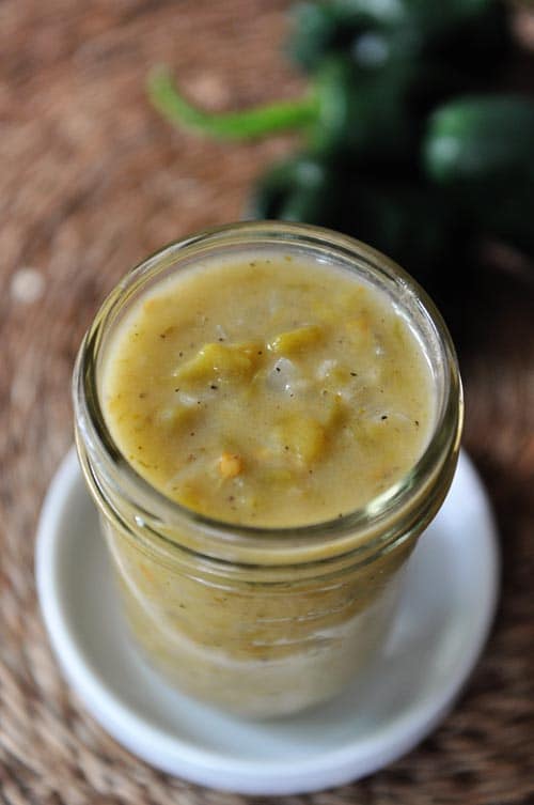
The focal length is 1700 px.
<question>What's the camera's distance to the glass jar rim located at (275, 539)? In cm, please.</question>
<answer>approx. 35.1 cm</answer>
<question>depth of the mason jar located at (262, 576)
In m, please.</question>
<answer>approx. 0.362 m</answer>
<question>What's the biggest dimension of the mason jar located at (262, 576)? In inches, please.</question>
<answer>approx. 4.4 in</answer>
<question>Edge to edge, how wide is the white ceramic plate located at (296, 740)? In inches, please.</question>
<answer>approx. 4.2 in</answer>
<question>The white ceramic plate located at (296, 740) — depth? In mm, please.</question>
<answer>approx. 427 mm</answer>
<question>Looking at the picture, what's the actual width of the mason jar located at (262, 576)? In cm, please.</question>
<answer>approx. 7.4 cm</answer>
